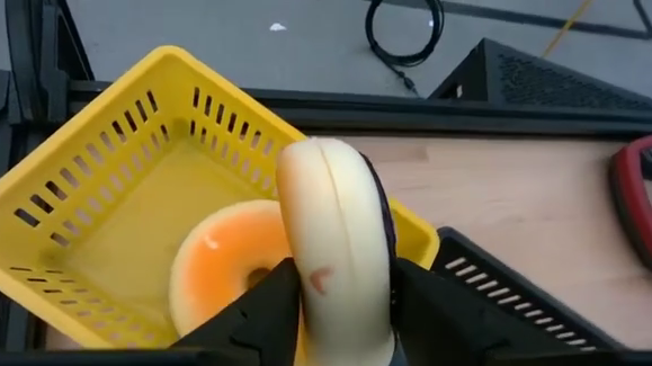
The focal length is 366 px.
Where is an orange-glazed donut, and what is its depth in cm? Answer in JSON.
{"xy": [223, 276], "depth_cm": 16.5}
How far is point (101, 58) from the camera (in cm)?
112.9
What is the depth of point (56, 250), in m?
0.166
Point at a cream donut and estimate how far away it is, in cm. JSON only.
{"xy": [335, 265], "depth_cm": 9.1}
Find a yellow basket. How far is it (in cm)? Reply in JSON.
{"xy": [81, 225], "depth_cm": 17.2}
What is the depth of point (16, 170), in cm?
13.1
